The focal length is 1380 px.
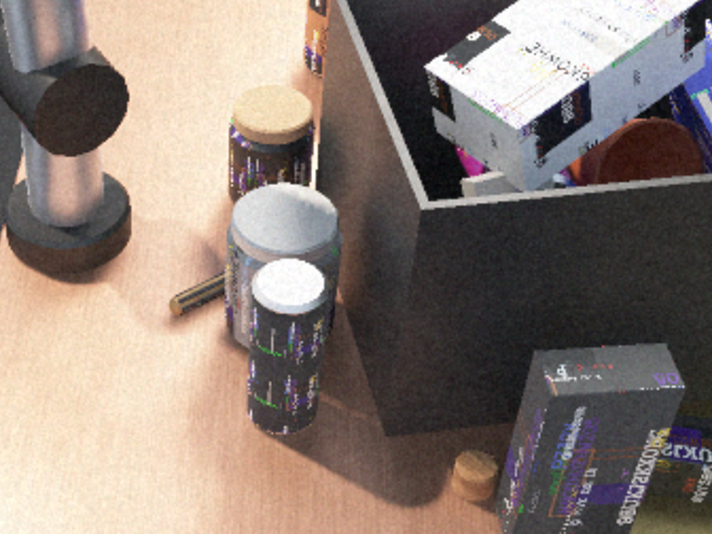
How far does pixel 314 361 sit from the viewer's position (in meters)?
0.97

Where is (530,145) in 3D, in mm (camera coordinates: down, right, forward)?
(-81, 116, 959)

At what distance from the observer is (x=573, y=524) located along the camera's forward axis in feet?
3.10

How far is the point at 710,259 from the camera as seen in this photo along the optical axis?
38.11 inches

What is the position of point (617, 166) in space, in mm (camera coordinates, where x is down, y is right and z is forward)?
(-81, 211, 1171)

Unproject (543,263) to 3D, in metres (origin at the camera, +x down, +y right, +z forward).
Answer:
(-0.002, 0.121, 0.933)

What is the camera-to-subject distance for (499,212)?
0.89m

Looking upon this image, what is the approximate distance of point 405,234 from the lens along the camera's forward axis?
0.92 m

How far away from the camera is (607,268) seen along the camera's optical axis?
3.117 feet

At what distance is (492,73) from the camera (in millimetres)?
980

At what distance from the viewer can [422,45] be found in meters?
1.11

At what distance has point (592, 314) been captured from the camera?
38.57 inches
